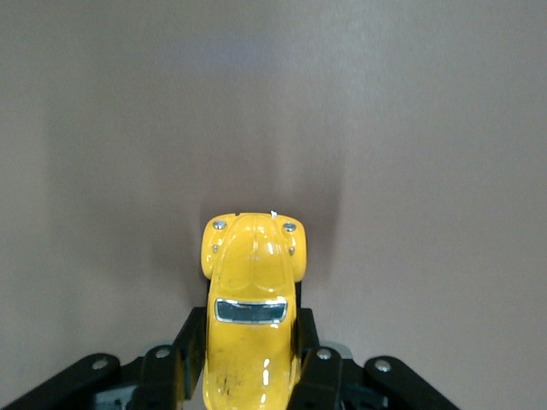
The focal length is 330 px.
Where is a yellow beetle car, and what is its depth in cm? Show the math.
Position in the image: (253, 252)
Edge pixels: (208, 310), (296, 310)
Size in the image = 296 - 208 = 88 px
True size ≈ 3.6 cm
Depth = focal length · true size / size in the image = 330 · 3.6 / 88 = 13.5 cm
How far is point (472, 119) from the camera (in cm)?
16.1
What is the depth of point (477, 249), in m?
0.168
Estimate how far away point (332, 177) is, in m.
0.162
